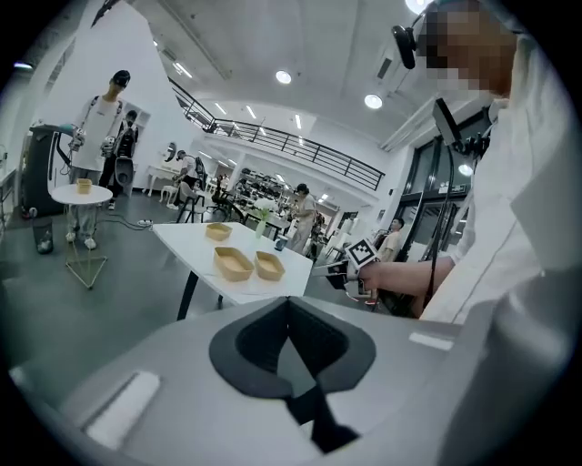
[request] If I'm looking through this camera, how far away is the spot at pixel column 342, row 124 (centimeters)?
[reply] Approximately 396.4 centimeters.
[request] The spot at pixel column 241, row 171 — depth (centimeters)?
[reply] Approximately 496.6 centimeters.
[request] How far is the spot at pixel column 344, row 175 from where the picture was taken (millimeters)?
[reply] Approximately 4302 millimeters.
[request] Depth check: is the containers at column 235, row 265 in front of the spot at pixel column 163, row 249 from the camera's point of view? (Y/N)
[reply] Y.
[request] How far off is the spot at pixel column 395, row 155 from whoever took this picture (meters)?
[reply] Approximately 3.696 meters.
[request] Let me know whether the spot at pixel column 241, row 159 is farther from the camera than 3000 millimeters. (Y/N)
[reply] Y.
